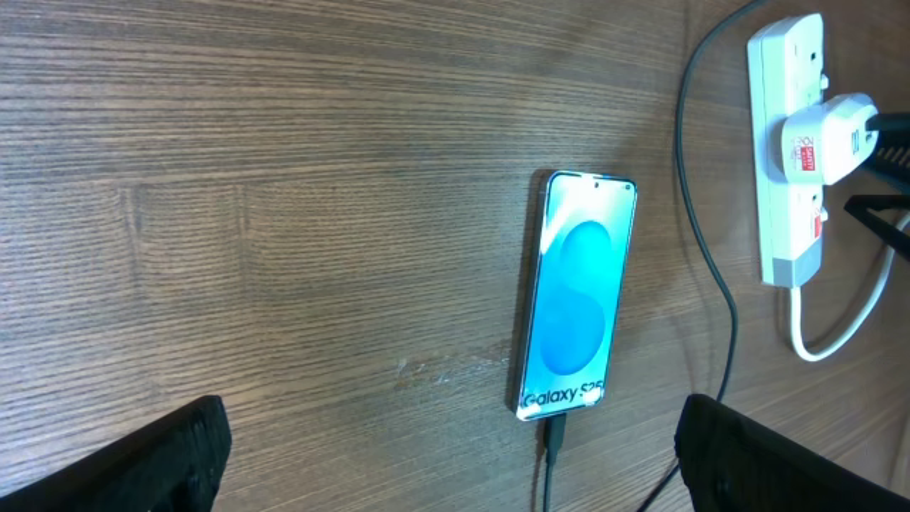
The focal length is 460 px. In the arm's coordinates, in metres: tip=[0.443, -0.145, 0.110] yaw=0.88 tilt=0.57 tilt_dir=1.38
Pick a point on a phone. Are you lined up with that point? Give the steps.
Phone: at (576, 313)
Going straight down, the gripper lands at: (315, 283)
Gap right in the image: about 0.149 m
Gap up in the image: about -0.034 m
Image right, in the arm's axes = (cos(yaw), sin(yaw)) = (cos(0.88), sin(0.88)) = (0.637, 0.771)
Image up, in the arm's axes = (-sin(yaw), cos(yaw)) = (-0.771, 0.637)
Move = gap right * image right + gap up * image up = 0.149 * (0.637, 0.771) + (-0.034) * (-0.771, 0.637) = (0.121, 0.093) m
New position = tip + move = (0.443, -0.145) + (0.121, 0.093) = (0.564, -0.052) m
Distance to move = sqrt(0.121^2 + 0.093^2) = 0.153 m
Lined up (within 0.02 m)? 0.153 >= 0.02, so no
